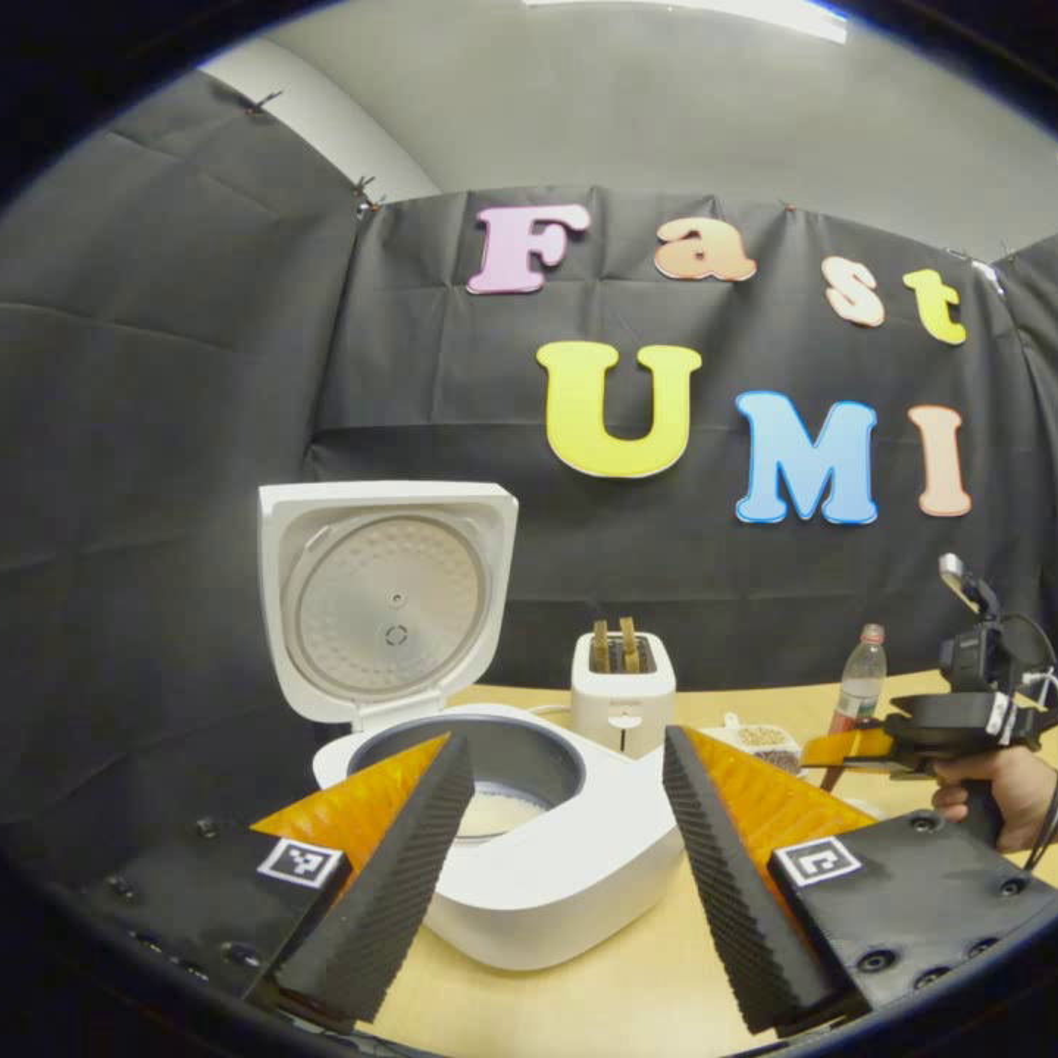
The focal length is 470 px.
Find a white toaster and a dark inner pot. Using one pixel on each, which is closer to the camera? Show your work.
White toaster: at (623, 691), depth ≈ 52.3 cm
Dark inner pot: at (503, 801), depth ≈ 46.0 cm
Comparison: 46.0 < 52.3
Answer: dark inner pot
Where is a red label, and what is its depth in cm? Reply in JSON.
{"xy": [854, 709], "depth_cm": 50.9}
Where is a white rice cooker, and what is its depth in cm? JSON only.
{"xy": [562, 882], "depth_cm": 19.1}
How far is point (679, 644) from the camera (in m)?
0.936
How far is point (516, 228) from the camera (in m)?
0.846
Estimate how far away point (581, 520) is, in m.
0.917
